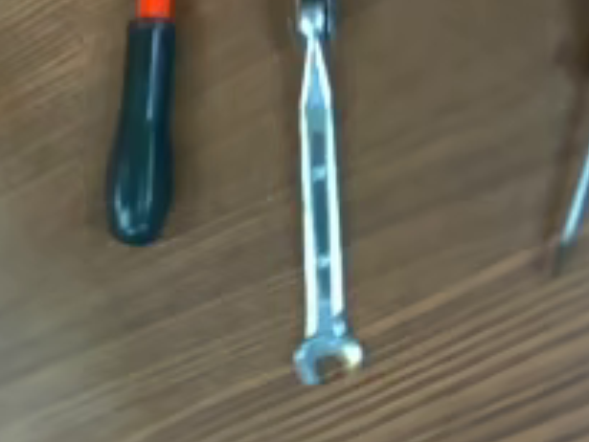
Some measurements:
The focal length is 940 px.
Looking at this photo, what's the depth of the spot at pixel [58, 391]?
Approximately 0.327 m.
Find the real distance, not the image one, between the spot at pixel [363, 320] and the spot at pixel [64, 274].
Approximately 0.103 m.
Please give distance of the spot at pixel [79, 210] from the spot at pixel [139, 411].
Approximately 0.073 m.
